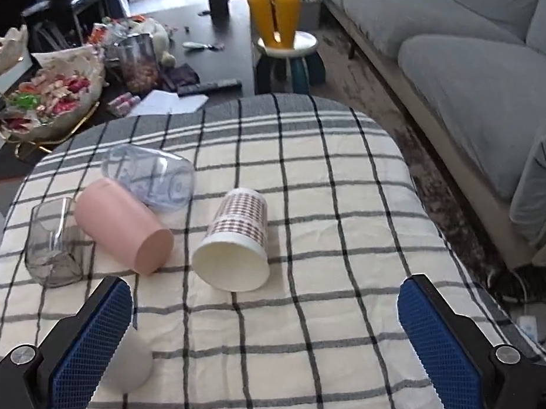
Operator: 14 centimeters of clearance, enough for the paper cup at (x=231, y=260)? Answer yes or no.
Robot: yes
